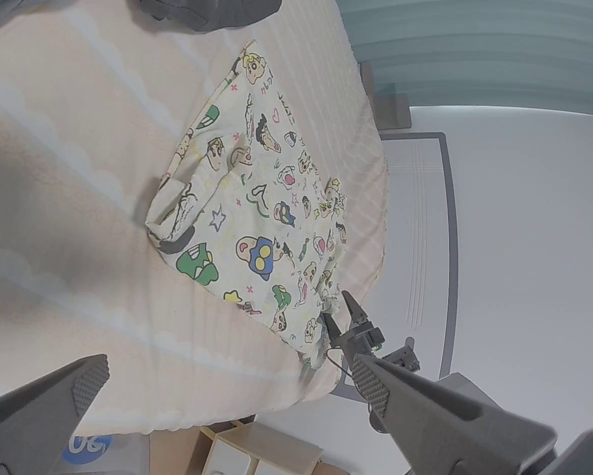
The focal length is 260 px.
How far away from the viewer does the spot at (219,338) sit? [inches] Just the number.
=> 10.6
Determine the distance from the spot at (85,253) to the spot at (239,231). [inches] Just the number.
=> 6.2
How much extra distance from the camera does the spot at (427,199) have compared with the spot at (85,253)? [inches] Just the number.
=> 48.6
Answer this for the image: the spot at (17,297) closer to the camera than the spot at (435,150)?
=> Yes
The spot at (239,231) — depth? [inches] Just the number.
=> 10.6
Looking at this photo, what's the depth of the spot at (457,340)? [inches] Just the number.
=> 40.7
